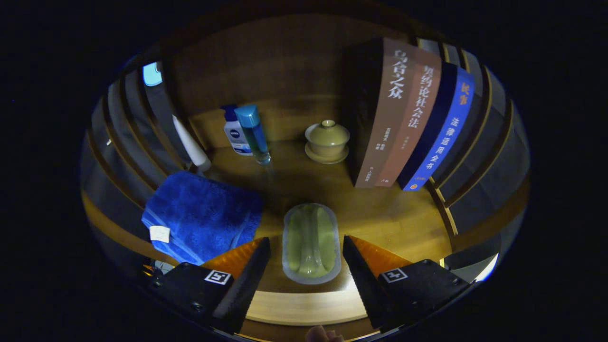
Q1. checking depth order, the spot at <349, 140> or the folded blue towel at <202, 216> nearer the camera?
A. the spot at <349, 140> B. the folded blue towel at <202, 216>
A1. B. the folded blue towel at <202, 216>

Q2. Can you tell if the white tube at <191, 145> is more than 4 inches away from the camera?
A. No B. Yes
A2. B. Yes

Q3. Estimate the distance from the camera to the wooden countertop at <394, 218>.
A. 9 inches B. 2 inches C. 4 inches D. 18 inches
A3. A. 9 inches

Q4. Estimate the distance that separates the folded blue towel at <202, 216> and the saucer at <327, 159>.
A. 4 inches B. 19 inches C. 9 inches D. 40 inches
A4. C. 9 inches

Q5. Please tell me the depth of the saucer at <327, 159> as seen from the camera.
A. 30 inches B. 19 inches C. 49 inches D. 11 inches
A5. D. 11 inches

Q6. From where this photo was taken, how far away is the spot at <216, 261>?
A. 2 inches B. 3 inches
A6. B. 3 inches

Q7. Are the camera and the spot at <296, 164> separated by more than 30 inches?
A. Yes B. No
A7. B. No

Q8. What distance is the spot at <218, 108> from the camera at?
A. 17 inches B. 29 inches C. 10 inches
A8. C. 10 inches

